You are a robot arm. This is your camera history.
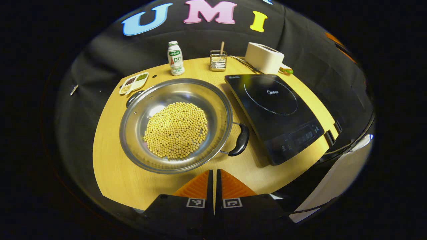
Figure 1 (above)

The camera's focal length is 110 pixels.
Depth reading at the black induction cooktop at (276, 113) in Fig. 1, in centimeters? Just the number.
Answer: 25.9
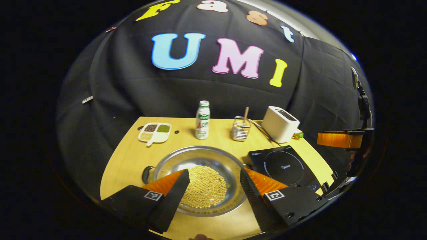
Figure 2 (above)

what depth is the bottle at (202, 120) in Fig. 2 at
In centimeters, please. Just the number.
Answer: 46.1
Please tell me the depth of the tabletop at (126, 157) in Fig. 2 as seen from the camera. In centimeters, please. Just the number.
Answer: 32.1
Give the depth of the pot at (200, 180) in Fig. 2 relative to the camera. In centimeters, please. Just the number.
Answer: 30.1
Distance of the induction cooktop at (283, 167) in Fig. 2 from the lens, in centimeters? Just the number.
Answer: 31.7
